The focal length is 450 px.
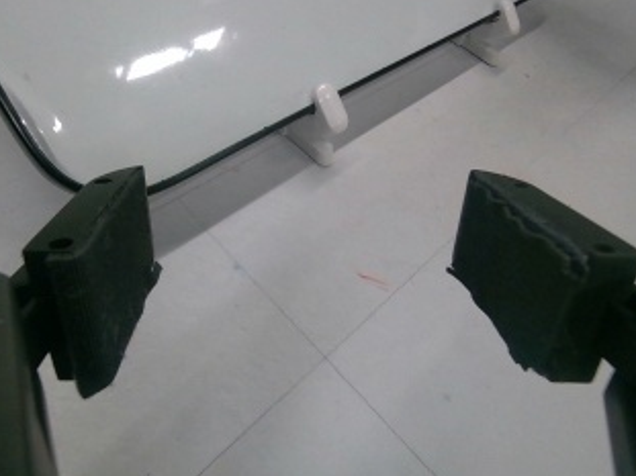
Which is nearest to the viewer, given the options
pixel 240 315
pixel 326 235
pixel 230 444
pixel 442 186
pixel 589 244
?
pixel 589 244

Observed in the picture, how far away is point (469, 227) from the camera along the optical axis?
0.106 meters

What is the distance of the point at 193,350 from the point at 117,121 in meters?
0.084

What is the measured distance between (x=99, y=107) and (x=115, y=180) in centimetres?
6.5

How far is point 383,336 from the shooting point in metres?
0.177

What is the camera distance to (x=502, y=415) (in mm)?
171

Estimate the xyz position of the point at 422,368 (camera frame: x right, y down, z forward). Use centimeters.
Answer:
(3.9, 5.0, 17.4)

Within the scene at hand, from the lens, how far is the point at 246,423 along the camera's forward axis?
5.72 inches

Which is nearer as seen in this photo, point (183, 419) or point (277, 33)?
point (183, 419)

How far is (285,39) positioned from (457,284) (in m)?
0.130

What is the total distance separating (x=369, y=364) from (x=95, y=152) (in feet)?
0.404

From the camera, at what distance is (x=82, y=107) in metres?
0.139

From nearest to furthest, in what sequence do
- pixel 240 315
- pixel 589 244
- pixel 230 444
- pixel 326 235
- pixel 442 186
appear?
pixel 589 244, pixel 230 444, pixel 240 315, pixel 326 235, pixel 442 186

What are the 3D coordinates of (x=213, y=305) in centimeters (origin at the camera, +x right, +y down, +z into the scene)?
(-4.0, 2.6, 16.6)

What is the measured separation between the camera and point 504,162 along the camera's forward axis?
260 mm

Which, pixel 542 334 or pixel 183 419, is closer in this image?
pixel 542 334

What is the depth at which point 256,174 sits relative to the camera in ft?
0.688

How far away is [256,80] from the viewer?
0.180m

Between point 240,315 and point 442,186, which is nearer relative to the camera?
point 240,315

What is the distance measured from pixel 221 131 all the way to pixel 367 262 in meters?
0.082

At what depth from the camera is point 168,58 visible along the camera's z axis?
0.515 feet

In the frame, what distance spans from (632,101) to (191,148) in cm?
33.0

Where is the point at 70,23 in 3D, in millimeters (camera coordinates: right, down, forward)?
(-80, -70, 136)
